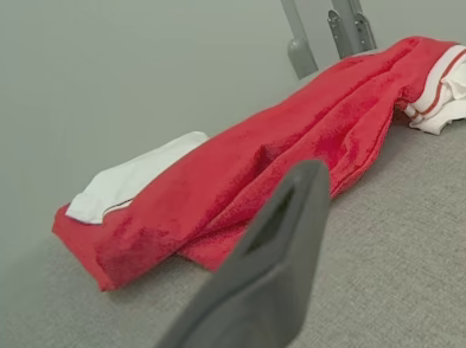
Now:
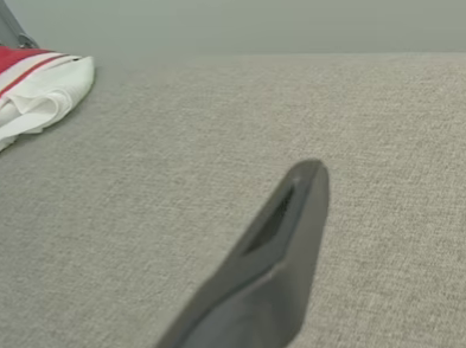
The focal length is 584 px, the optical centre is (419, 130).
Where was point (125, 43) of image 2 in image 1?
[447, 33]
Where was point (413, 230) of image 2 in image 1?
out of view
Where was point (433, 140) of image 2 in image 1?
out of view
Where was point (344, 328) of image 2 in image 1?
out of view
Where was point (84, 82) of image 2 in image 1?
out of view
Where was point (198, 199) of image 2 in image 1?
out of view
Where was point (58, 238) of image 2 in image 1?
out of view
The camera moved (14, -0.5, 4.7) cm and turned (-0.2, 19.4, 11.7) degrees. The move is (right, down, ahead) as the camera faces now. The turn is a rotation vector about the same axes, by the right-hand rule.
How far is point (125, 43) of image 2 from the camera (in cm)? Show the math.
Same point in image 1: (447, 33)
Lens distortion: small
With the camera's turn undone = (447, 33) rotated by (0.2, -19.4, -11.7) degrees = (224, 43)
Shift in x = 224 - 125 = 99 px
Pixels from centre = 224 - 419 = -195 px
Depth = (focal length * move right - pixels from centre * move ahead) / shift = (584 * 14 - (-195) * 4.7) / 99 = (8176 - (-916.5)) / 99 = 9092.5 / 99 = 91.8 cm
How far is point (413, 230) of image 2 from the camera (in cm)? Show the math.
Same point in image 1: out of view, so can't triangulate
Depth ~ 23.9 cm
